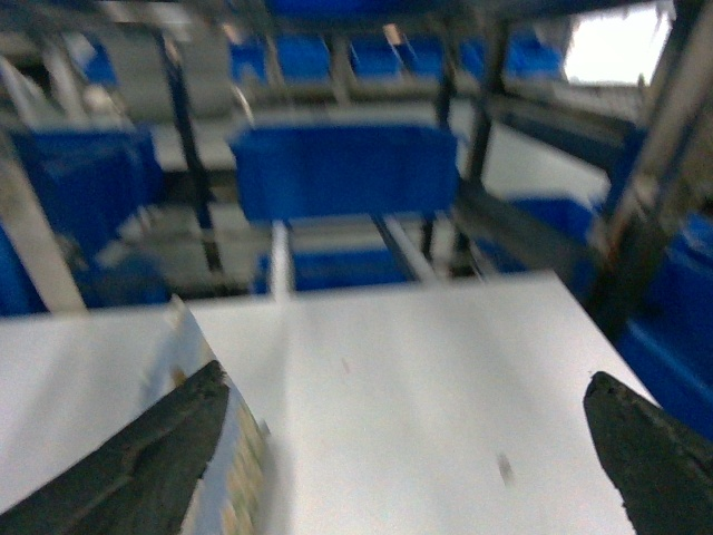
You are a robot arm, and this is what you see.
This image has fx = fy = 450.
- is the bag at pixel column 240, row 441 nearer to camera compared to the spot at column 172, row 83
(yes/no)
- yes
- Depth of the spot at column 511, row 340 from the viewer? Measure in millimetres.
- 466 millimetres
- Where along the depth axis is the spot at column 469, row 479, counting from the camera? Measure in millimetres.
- 338 millimetres
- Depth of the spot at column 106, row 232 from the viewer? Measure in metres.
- 0.791 metres
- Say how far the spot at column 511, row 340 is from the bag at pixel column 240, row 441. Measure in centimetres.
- 29.4 centimetres
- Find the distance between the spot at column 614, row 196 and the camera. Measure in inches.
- 22.1 inches
